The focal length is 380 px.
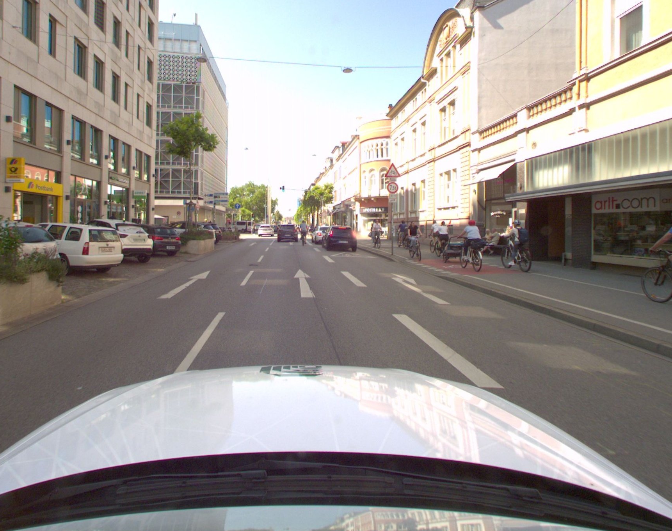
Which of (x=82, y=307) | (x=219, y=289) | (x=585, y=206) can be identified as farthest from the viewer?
(x=585, y=206)

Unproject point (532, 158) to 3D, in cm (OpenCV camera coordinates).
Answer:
(780, -436, 1619)

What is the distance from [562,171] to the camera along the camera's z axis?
14.9 m

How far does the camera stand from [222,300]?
24.8 feet

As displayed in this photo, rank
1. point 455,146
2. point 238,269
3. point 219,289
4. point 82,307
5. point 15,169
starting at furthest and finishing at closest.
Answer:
point 455,146, point 15,169, point 238,269, point 219,289, point 82,307

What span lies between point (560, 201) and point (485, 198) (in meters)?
4.33

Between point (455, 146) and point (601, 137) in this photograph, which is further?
point (455, 146)

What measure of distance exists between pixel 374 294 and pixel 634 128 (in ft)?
30.5

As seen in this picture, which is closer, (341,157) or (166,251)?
(166,251)

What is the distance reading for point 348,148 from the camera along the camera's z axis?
195ft

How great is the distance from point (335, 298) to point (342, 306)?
2.74ft

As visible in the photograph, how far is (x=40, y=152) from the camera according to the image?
1791 centimetres

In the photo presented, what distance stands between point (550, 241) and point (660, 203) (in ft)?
18.5

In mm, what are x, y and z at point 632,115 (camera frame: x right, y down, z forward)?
(8601, -4426, 12024)

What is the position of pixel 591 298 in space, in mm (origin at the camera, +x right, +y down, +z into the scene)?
(5181, 609, 8773)

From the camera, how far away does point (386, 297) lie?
845 cm

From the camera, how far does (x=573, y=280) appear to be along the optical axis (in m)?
11.4

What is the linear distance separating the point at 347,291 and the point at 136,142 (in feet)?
97.6

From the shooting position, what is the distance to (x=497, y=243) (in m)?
19.5

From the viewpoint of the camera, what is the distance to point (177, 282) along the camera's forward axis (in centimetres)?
988

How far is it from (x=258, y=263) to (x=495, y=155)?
12794 millimetres

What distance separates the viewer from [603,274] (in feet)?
41.2
